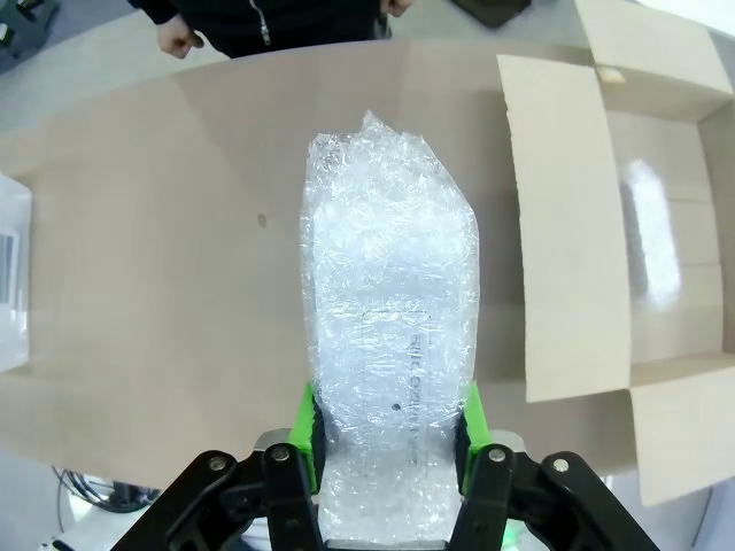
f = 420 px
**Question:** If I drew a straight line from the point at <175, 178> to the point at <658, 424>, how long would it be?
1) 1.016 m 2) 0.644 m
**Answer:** 2

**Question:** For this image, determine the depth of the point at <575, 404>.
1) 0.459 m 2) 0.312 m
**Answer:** 1

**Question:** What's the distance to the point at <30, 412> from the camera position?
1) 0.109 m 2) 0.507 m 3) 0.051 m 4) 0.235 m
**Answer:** 2

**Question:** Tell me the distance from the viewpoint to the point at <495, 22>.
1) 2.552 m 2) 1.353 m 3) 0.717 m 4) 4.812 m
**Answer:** 2

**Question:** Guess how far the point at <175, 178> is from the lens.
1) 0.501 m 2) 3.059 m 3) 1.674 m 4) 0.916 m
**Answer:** 1

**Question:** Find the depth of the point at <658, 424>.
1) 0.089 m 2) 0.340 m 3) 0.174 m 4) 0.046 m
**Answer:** 2

